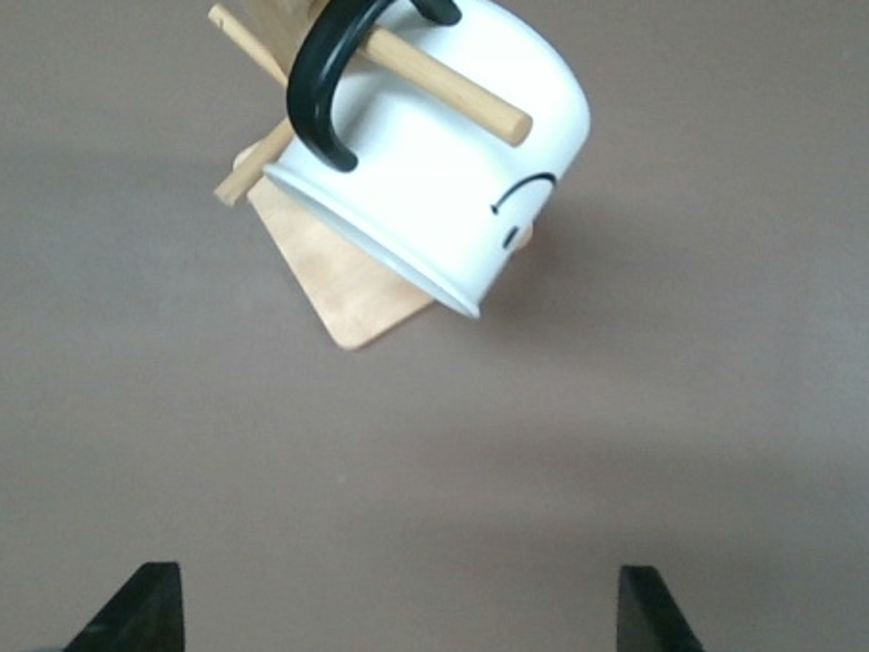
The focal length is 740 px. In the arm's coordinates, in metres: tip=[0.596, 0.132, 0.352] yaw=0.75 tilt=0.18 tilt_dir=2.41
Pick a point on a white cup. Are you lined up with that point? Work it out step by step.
White cup: at (438, 201)
Going straight down, the gripper lands at: (443, 459)
Offset right in the image ≈ 0.008 m
Offset up in the image ≈ 0.106 m
Image right, in the arm's axes = (cos(yaw), sin(yaw)) = (cos(0.75), sin(0.75)) = (0.732, 0.682)
Image up, in the arm's axes = (-sin(yaw), cos(yaw)) = (-0.682, 0.732)
Move = offset right * image right + offset up * image up = 0.008 * (0.732, 0.682) + 0.106 * (-0.682, 0.732) = (-0.066, 0.083) m
Goal = tip + move = (0.596, 0.132) + (-0.066, 0.083) = (0.530, 0.215) m
Distance to move = sqrt((-0.066)^2 + 0.083^2) = 0.106 m
Lined up (within 0.02 m)? 0.106 >= 0.02, so no
